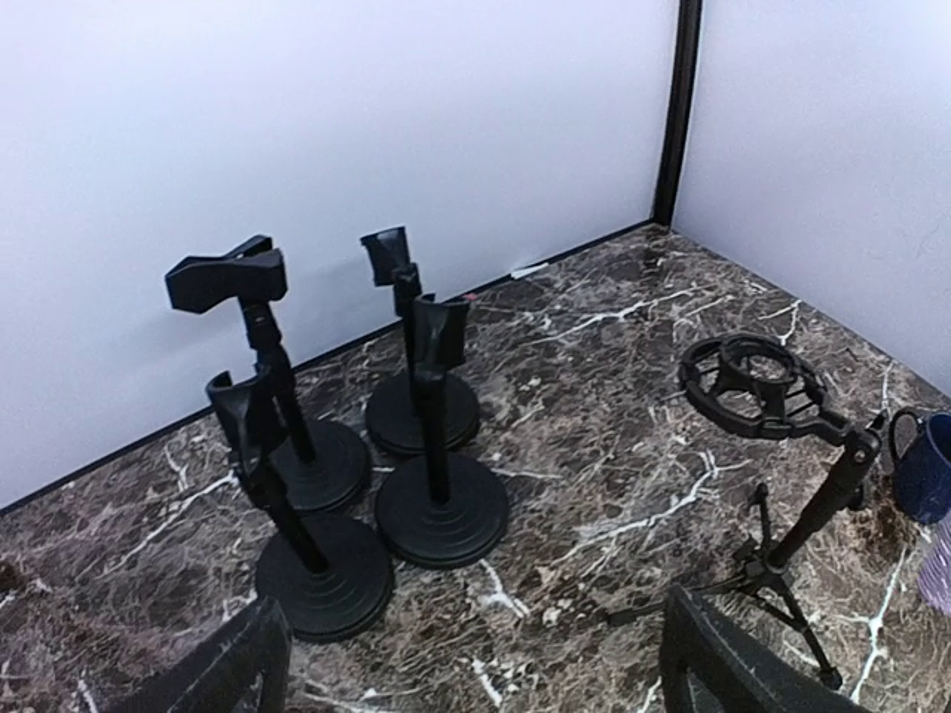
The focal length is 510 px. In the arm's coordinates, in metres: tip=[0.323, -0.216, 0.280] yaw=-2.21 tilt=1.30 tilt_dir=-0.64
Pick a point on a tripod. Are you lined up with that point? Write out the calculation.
Tripod: pixel (764, 560)
Where the gripper would land if lowered straight down: below the image
Gap right in the image ≈ 0.204 m
Gap up in the image ≈ 0.102 m
Image right, in the arm's axes = (cos(yaw), sin(yaw)) = (cos(-2.21), sin(-2.21)) = (-0.597, -0.803)
Image up, in the arm's axes = (-sin(yaw), cos(yaw)) = (0.803, -0.597)
Move = gap right × image right + gap up × image up = 0.204 × (-0.597, -0.803) + 0.102 × (0.803, -0.597) = (-0.040, -0.225) m
Target = tip + move = (0.323, -0.216) + (-0.040, -0.225) = (0.283, -0.441) m
Length of the move = √((-0.040)² + (-0.225)²) = 0.229 m
Lined up (within 0.02 m)? 0.229 ≥ 0.02, so no
